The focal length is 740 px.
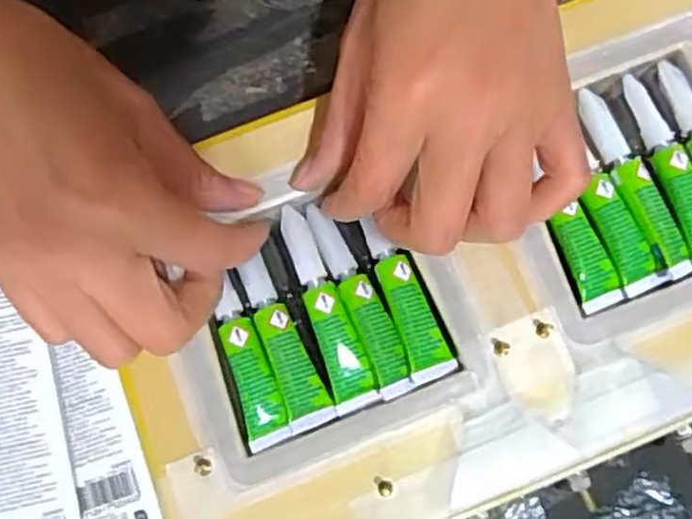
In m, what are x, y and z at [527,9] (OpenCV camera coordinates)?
(0.059, -0.082, 0.242)

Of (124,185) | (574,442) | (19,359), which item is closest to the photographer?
(124,185)

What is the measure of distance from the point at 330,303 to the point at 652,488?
155mm

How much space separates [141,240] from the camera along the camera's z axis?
229 millimetres

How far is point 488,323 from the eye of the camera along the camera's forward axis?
27.9 cm

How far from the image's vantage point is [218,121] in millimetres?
342

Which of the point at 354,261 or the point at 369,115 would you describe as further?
the point at 354,261

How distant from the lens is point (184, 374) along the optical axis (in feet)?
0.916

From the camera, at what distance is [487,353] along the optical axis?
27.7 centimetres

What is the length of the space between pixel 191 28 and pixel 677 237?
0.233m

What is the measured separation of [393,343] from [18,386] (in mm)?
150

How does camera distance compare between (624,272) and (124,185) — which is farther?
(624,272)

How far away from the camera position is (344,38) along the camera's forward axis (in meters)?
0.265

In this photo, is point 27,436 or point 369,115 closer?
point 369,115

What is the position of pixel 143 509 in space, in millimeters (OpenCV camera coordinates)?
(-81, 99, 299)

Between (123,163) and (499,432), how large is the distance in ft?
0.527

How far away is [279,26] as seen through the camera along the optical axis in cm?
34.7

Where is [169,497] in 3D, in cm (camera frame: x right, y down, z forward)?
(-6.4, 8.7, 27.4)

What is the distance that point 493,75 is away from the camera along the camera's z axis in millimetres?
229

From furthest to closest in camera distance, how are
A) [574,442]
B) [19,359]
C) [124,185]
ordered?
[19,359]
[574,442]
[124,185]

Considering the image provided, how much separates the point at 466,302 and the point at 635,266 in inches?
2.66

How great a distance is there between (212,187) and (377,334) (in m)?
0.082

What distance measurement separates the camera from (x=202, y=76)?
344 mm
